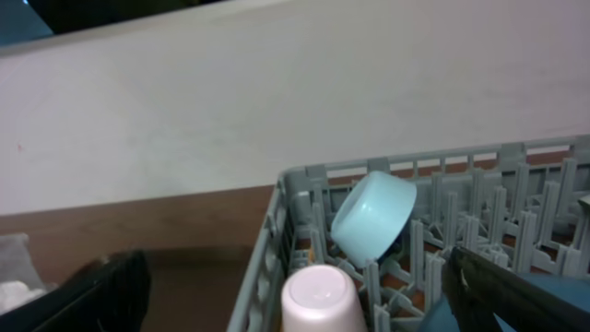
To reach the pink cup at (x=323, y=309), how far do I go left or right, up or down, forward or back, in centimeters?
2.1 centimetres to the right, 10.7 centimetres down, 7.5 centimetres forward
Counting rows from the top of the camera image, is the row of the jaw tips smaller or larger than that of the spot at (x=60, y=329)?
smaller
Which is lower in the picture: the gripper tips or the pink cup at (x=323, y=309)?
the pink cup at (x=323, y=309)
